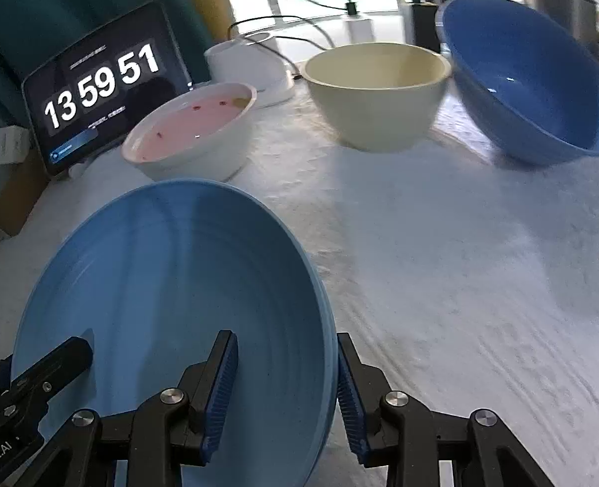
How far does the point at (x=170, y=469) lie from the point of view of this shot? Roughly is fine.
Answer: 5 cm or so.
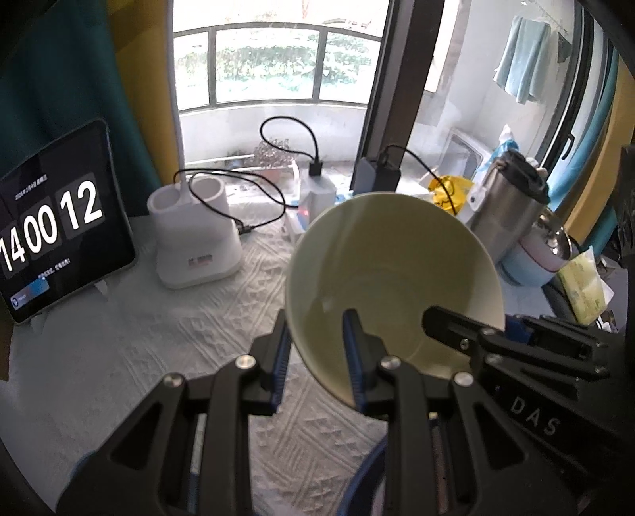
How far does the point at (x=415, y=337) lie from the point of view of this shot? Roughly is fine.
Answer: 15 cm or so.
